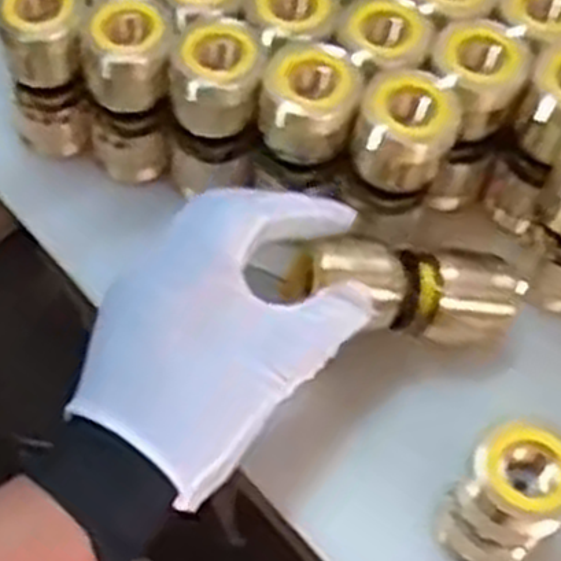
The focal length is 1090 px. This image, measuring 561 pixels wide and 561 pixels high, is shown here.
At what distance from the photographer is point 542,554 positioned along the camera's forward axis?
465mm

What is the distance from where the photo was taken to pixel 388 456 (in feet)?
1.552

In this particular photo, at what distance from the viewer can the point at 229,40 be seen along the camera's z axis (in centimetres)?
46.7

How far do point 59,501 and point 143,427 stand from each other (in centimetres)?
4.1

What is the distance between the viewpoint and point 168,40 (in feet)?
1.547

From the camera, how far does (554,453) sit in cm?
40.1

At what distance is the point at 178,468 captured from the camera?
39.1cm

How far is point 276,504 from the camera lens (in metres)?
0.453

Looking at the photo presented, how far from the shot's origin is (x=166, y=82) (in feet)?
1.581

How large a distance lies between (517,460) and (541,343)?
107 mm

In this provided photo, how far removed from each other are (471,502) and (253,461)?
0.091 m

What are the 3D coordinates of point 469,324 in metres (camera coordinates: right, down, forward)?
(0.079, 0.019, 0.473)

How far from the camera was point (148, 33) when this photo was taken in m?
0.471

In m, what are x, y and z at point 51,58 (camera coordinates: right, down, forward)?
(-0.104, -0.101, 0.486)

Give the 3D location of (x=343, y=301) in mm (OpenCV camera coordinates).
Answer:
(25, 8, 440)
